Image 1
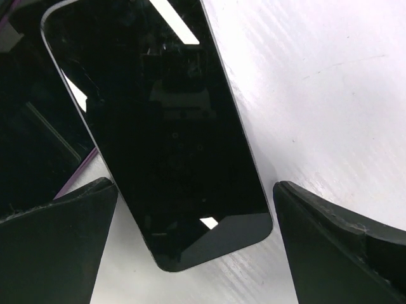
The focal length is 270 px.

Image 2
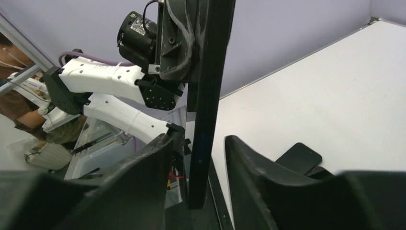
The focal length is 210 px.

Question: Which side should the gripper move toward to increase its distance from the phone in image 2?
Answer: left

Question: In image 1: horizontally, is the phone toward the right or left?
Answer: left

